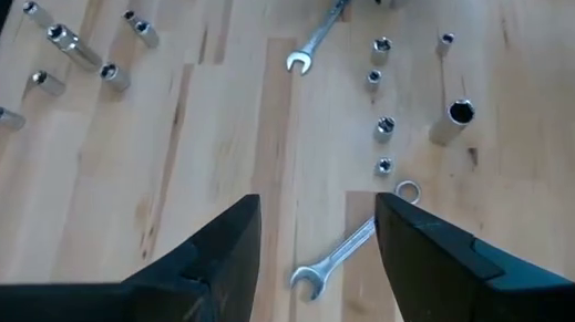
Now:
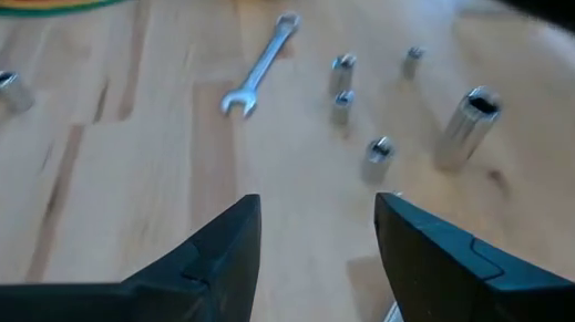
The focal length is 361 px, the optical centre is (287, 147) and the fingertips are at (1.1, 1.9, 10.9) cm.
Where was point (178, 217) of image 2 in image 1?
[250, 144]
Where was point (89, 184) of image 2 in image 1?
[196, 110]
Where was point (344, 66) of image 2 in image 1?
[382, 47]
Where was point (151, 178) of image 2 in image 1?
[234, 113]
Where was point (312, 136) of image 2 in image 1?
[349, 98]
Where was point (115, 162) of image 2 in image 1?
[212, 97]
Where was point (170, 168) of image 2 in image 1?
[247, 107]
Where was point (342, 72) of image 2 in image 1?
[380, 51]
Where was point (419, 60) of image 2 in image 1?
[450, 43]
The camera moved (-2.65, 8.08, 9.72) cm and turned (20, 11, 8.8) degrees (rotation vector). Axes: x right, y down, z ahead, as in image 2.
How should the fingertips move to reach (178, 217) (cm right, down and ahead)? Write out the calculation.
Same point in image 1: (250, 144)
Lens distortion: small
With the camera's turn undone = (250, 144) rotated by (-20, -11, -8.8) degrees = (183, 290)
Disparity in y = 290 - 217 = 73 px
Pixels from centre = 290 - 147 = 143 px
Depth = (focal length * move down - pixels from centre * move ahead) / disparity = (361 * 8.08 - 143 * 9.72) / 73 = (2916.88 - 1389.96) / 73 = 1526.92 / 73 = 20.9 cm
Right of the camera = (x - centre x) * depth / focal length = (178 - 287) * 20.9 / 361 = -6.3 cm
Down from the camera = (y - centre y) * depth / focal length = (217 - 147) * 20.9 / 361 = 4.1 cm
Offset = (right, down, depth) - fingertips = (-6.3, 4.1, 20.9) - (1.1, 1.9, 10.9) = (-7.4, 2.2, 10.0) cm
Between the fingers? no
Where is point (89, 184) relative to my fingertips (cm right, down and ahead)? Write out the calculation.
Same point in image 1: (196, 110)
Lens distortion: small
With the camera's turn undone = (196, 110) rotated by (-20, -11, -8.8) degrees = (118, 262)
Disparity in y = 262 - 184 = 78 px
Pixels from centre = 262 - 147 = 115 px
Depth = (focal length * move down - pixels from centre * move ahead) / disparity = (361 * 8.08 - 115 * 9.72) / 78 = (2916.88 - 1117.8) / 78 = 1799.08 / 78 = 23.1 cm
Right of the camera = (x - centre x) * depth / focal length = (89 - 287) * 23.1 / 361 = -12.7 cm
Down from the camera = (y - centre y) * depth / focal length = (184 - 147) * 23.1 / 361 = 2.4 cm
Offset = (right, down, depth) - fingertips = (-12.7, 2.4, 23.1) - (1.1, 1.9, 10.9) = (-13.8, 0.5, 12.2) cm
Between the fingers? no
